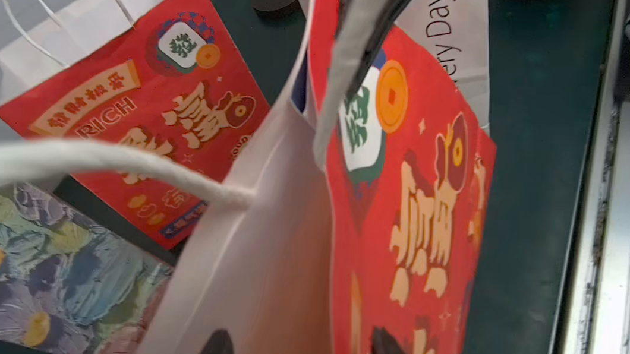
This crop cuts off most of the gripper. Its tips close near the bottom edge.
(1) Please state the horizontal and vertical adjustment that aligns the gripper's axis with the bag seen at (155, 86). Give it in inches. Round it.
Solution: Left: 6 inches, down: 2 inches.
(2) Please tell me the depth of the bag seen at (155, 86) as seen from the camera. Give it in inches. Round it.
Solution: 16 inches.
